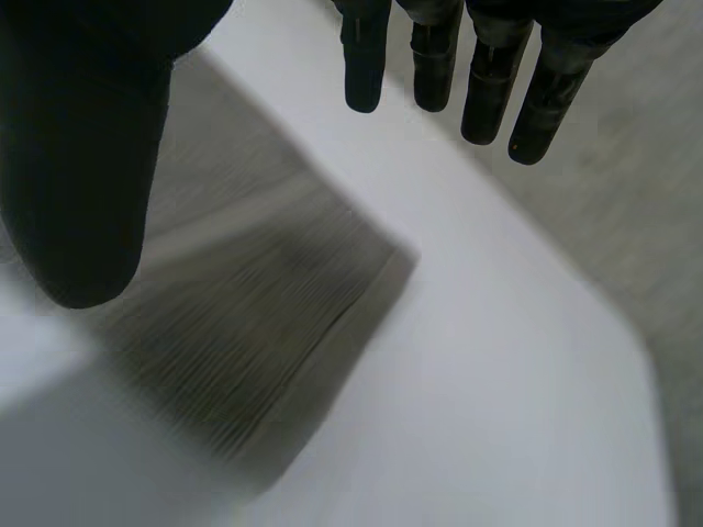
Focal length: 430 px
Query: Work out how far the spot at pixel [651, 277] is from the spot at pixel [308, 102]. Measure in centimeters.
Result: It comes to 47.7 cm.
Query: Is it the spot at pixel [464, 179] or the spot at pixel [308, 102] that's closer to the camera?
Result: The spot at pixel [308, 102] is closer to the camera.
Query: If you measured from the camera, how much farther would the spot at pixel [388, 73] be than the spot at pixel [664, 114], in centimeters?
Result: by 13.0 cm
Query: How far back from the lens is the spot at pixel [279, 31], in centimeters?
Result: Roughly 49.6 cm.
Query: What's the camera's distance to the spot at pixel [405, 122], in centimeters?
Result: 56.3 cm from the camera.
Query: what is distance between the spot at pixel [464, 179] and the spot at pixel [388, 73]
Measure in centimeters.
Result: Straight line: 19.4 cm.
